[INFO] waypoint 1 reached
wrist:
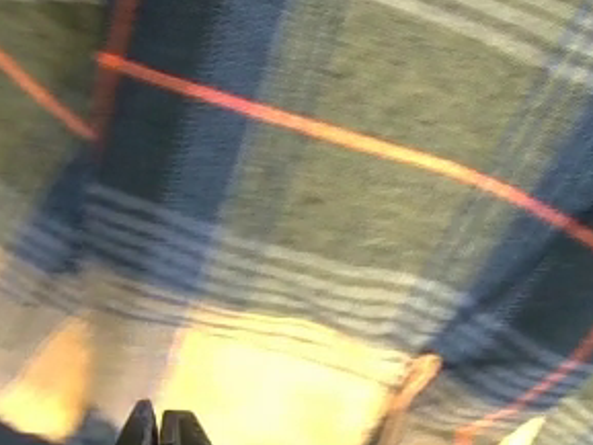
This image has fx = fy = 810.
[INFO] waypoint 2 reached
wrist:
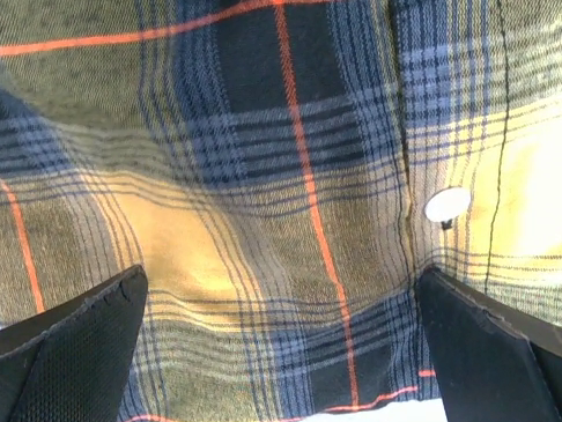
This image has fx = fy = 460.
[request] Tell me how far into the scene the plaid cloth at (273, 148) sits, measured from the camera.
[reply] 13.6 cm.
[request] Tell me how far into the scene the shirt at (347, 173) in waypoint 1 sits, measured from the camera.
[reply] 17.5 cm.
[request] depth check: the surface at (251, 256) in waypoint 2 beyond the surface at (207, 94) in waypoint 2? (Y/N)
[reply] Y.
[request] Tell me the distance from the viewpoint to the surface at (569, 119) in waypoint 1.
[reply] 17.1 cm.
